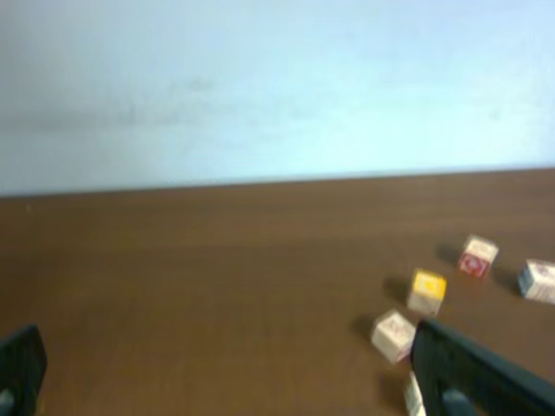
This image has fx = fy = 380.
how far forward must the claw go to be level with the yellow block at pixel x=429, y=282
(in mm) Roughly 268 millimeters.
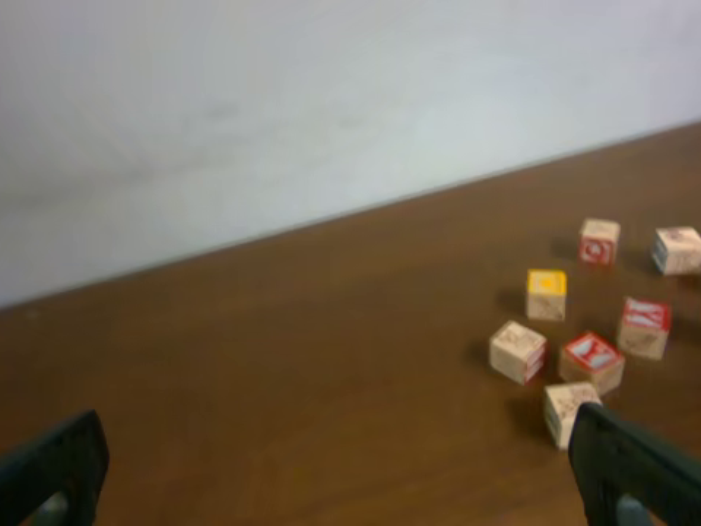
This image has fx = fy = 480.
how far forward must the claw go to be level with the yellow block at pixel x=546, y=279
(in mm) Roughly 299 millimeters.
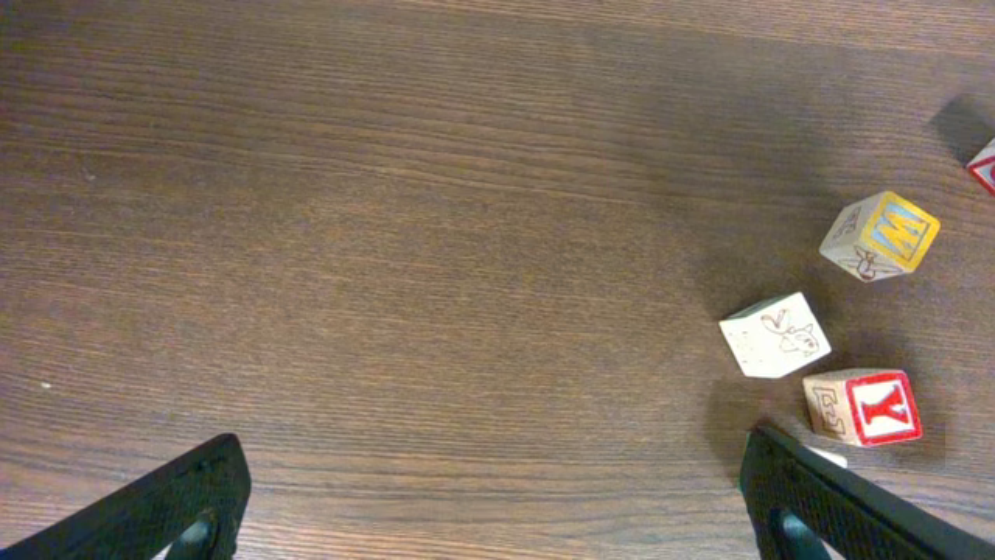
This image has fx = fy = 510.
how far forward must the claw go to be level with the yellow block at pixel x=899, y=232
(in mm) Roughly 154 millimeters.
